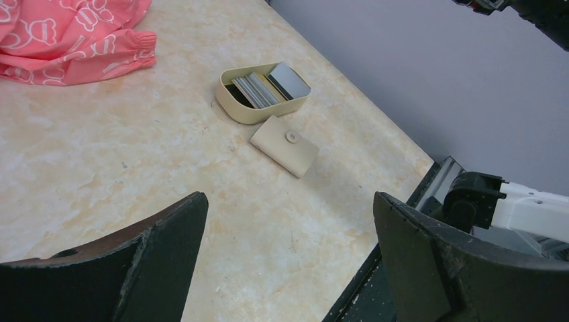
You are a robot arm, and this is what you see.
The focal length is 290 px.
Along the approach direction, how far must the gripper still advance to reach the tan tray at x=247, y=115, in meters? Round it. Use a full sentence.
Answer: The along-axis distance from the fingertips to the tan tray at x=247, y=115 works out to 0.29m.
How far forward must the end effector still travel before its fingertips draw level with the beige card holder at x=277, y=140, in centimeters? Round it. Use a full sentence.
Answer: The gripper's remaining advance to be level with the beige card holder at x=277, y=140 is 26cm.
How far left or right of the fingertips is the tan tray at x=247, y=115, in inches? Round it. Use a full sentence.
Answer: Lining my fingers up with the tan tray at x=247, y=115 takes a sideways move of 3in left.
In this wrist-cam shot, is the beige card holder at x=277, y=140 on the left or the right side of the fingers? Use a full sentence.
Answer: To grasp the beige card holder at x=277, y=140, the jaws have to slide left.
